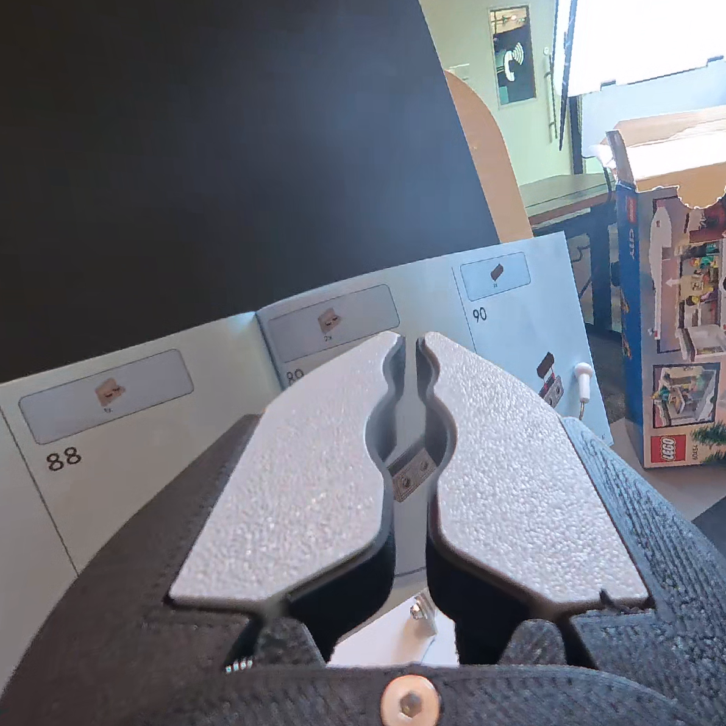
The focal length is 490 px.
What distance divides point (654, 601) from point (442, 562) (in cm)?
2.8

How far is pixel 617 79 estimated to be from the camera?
0.481 meters

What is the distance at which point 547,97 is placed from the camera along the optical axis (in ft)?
15.986

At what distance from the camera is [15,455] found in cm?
18.2

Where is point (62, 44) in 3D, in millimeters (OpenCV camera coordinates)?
(-106, -115, 193)

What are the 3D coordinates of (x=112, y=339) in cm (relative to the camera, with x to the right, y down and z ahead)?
(-9.1, -0.8, 19.4)

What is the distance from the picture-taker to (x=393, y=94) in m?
0.234

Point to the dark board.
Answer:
(81, 40)

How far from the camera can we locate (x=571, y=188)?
6.546 ft

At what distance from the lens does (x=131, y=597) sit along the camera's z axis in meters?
0.067

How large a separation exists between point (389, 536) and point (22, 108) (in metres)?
0.204

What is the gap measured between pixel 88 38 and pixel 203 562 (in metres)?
0.208

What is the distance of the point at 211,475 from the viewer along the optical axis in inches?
3.34

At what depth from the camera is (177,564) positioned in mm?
70

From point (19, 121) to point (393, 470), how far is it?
18.4cm
